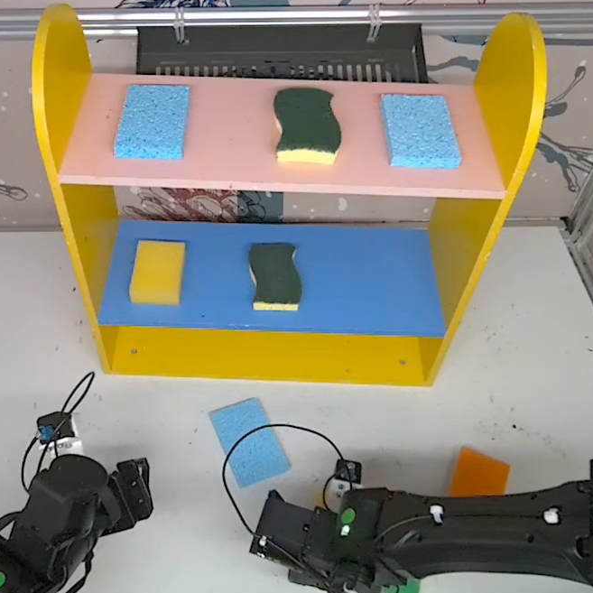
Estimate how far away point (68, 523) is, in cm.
60.8
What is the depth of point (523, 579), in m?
0.500
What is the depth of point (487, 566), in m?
0.506
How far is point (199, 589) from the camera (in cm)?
83.3
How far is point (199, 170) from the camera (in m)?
0.738
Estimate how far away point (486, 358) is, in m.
1.066
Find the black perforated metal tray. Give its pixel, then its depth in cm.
(205, 50), 95.8 cm
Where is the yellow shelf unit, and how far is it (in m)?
(227, 226), 1.260 m
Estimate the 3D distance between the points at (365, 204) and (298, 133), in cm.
55.0
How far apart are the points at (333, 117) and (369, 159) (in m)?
0.065
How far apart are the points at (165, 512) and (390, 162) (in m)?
0.547
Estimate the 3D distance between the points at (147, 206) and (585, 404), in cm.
81.3
